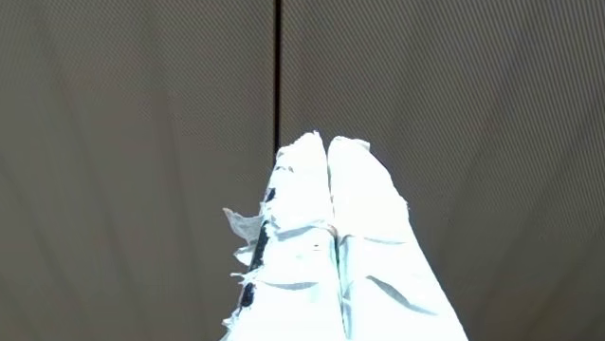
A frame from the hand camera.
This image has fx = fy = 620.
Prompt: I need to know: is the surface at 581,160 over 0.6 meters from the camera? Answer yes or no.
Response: No.

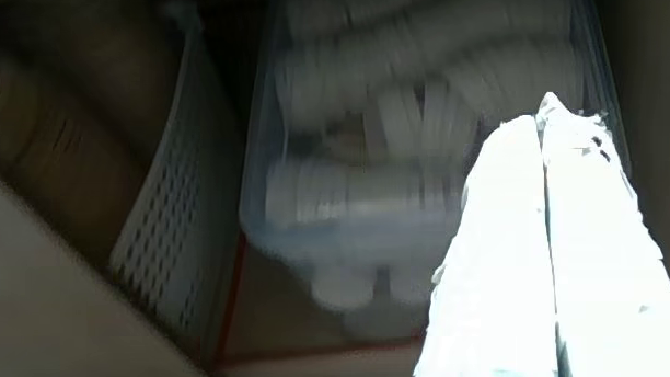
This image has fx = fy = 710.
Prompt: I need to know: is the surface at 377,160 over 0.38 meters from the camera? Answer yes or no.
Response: Yes.

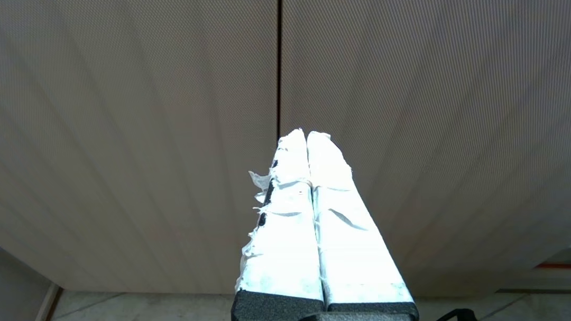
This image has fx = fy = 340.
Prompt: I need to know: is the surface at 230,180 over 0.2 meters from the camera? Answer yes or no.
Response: Yes.

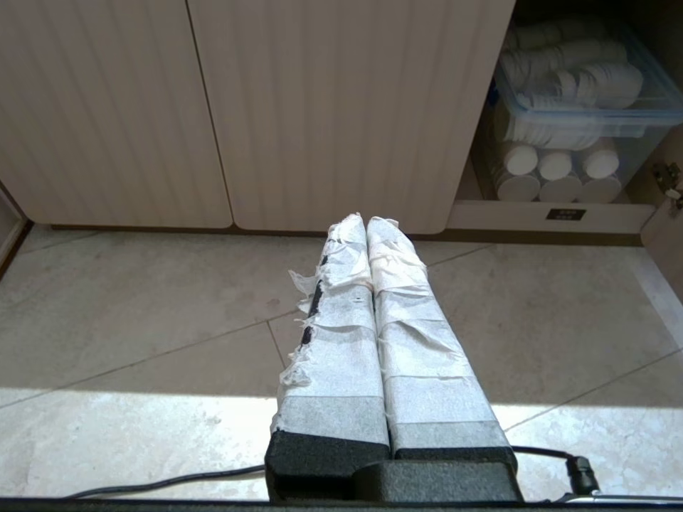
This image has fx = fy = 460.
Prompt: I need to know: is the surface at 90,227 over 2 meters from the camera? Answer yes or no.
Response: No.

